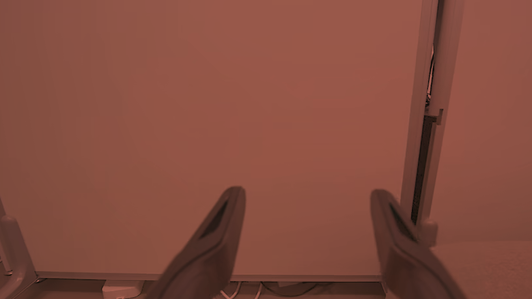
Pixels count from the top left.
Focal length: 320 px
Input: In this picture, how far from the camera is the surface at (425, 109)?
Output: Seen from the camera, the surface at (425, 109) lies at a depth of 64.0cm.
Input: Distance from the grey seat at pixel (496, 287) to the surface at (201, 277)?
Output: Between the surface at (201, 277) and the grey seat at pixel (496, 287), the distance is 38.7cm.
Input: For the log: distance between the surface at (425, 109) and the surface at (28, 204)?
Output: Measured in 3D, the distance from the surface at (425, 109) to the surface at (28, 204) is 94.7cm.
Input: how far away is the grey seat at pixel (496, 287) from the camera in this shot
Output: In this image, the depth of the grey seat at pixel (496, 287) is roughly 31.5cm.
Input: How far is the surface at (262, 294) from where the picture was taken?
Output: From the viewpoint of this photo, the surface at (262, 294) is 83.4cm away.
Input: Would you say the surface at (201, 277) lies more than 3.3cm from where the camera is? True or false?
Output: true
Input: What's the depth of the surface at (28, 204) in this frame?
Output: The camera sees the surface at (28, 204) at a depth of 82.4cm.
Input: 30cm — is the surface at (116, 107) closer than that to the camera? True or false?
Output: false
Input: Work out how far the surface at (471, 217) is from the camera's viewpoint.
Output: Judging by eye, the surface at (471, 217) is 67.9cm from the camera.
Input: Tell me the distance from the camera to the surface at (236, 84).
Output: The surface at (236, 84) sits 67.5cm from the camera.
